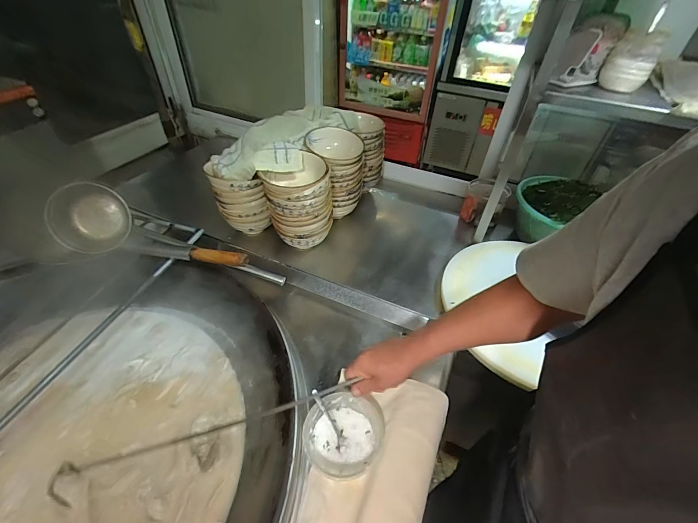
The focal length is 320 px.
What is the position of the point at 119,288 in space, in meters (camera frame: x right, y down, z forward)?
(-0.561, 0.067, 0.785)

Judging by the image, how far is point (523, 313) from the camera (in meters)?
0.452

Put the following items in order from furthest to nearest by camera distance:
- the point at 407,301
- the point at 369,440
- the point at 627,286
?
the point at 407,301 > the point at 369,440 > the point at 627,286

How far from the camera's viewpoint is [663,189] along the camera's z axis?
22.5 centimetres

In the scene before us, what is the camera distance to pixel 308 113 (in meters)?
1.100

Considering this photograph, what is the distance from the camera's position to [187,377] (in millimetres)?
783

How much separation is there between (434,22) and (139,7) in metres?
1.440

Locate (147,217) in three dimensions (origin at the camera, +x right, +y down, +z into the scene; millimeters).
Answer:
(-614, -134, 977)

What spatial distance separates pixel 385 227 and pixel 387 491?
0.782m

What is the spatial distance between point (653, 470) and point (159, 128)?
1.673m

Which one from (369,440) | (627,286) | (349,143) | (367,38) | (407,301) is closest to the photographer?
(627,286)

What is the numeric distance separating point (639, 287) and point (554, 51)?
59.2 centimetres

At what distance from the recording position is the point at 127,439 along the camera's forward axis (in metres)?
0.676

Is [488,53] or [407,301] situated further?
[488,53]

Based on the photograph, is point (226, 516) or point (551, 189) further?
point (551, 189)

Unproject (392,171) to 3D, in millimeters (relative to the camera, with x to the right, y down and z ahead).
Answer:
(170, -349, 1252)

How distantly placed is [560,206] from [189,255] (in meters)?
0.997

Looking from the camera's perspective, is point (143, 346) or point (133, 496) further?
point (143, 346)

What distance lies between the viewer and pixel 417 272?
2.936 feet

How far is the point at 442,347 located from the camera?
485mm

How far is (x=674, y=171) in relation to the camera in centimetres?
22.0

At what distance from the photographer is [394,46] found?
217.3 centimetres

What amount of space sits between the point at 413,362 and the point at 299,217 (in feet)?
1.530
